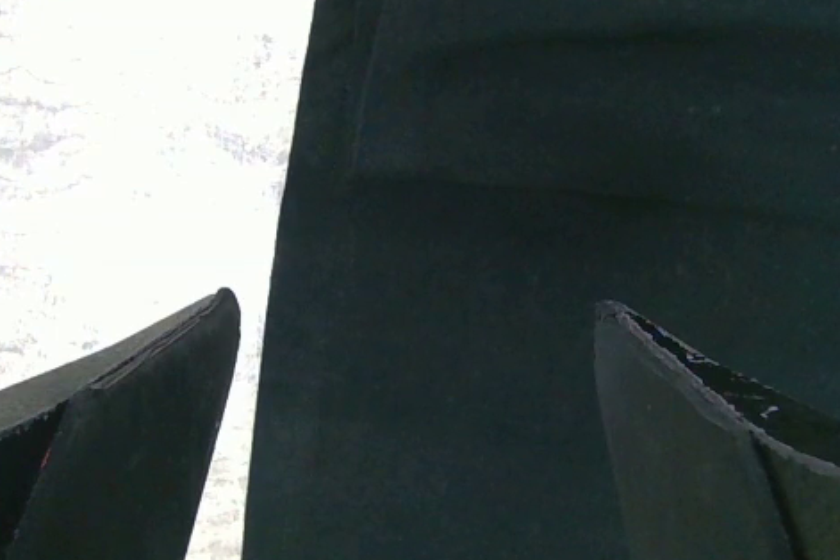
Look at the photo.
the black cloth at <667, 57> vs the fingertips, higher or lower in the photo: Higher.
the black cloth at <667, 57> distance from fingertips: 119 mm.
